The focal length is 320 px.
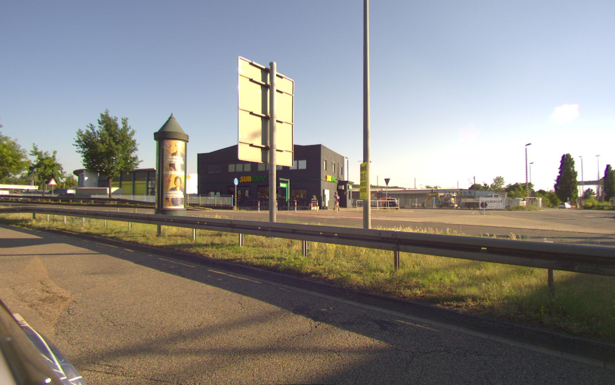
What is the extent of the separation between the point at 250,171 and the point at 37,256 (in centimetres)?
3266

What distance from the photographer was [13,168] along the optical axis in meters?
26.3

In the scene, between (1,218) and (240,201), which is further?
(240,201)

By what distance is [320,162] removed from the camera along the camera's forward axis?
1455 inches

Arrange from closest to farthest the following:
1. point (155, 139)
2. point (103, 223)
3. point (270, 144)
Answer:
point (270, 144)
point (103, 223)
point (155, 139)

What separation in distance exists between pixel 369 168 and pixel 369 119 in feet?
4.02

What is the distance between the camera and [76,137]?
33293mm

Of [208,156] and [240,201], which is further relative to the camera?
[208,156]

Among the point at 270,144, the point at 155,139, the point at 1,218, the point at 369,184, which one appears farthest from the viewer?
the point at 1,218

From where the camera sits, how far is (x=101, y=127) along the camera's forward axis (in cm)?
3435

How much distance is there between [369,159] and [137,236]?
7.51 meters

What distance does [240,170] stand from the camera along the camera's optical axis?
135ft

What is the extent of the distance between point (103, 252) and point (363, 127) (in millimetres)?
7533

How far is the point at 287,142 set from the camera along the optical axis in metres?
11.2

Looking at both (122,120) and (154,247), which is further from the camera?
(122,120)

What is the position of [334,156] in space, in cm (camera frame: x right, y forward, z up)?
(429, 4250, 449)

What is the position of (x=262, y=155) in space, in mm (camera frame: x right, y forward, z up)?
(-1266, 10170, 1098)

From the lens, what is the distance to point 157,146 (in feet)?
53.3

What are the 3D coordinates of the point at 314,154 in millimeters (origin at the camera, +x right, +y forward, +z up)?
(1356, 37131, 4148)

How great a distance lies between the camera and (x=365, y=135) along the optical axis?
26.8ft

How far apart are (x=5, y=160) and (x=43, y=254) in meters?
24.2

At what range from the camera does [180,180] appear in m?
16.5

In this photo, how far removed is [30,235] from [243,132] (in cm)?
970
